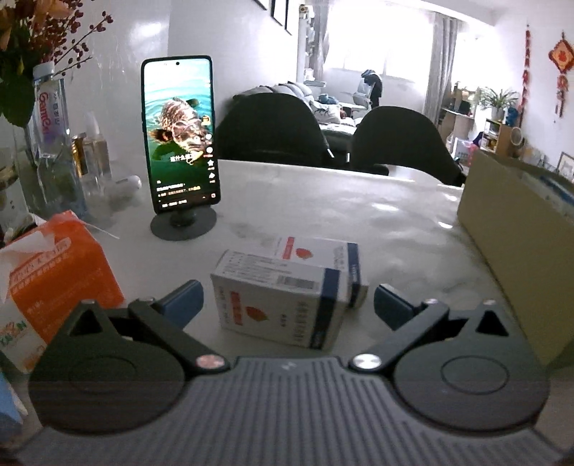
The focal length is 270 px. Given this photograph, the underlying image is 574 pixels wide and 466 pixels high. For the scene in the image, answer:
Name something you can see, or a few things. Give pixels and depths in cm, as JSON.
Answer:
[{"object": "round stand", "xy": [183, 225], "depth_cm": 29.8}, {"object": "cardboard box wall", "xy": [516, 229], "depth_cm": 21.1}, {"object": "orange tissue pack", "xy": [61, 272], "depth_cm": 13.1}]

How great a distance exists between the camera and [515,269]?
206 mm

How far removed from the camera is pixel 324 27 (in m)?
3.34

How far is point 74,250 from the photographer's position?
0.14m

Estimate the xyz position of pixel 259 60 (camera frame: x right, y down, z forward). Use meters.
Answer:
(-0.191, -1.101, 1.533)

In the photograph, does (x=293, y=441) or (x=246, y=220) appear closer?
(x=293, y=441)

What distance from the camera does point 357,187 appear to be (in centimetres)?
41.6

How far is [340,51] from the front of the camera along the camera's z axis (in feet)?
11.99

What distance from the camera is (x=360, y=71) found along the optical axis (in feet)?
12.43

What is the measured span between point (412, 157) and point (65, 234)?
1.09 m

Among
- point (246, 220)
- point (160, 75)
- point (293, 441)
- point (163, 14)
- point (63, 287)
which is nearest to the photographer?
point (293, 441)

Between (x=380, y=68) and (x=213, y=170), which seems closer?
(x=213, y=170)

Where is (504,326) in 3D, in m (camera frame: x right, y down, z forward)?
(0.069, 0.032, 0.060)

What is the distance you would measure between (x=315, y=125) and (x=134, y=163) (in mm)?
724

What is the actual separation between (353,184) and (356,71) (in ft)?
14.17

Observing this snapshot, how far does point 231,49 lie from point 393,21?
12.626 ft

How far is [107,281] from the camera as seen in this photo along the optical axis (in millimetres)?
169

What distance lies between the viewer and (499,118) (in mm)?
2379
